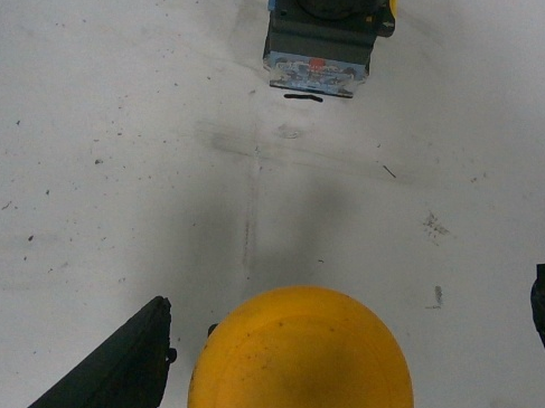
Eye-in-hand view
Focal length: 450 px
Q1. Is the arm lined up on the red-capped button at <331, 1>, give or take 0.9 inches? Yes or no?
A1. No

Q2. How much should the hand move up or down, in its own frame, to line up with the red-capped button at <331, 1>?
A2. Up: 2.2 inches

